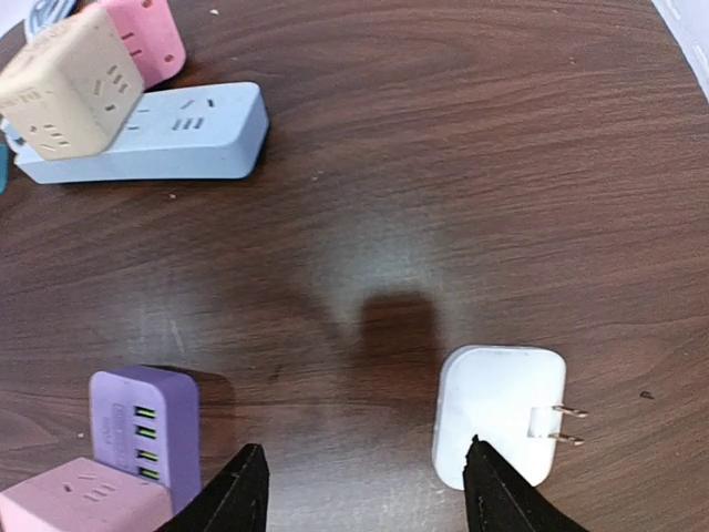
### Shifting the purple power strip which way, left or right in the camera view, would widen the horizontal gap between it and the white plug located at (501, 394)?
Left.

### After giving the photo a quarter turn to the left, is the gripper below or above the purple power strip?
Above.

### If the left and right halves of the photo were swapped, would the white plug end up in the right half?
No.

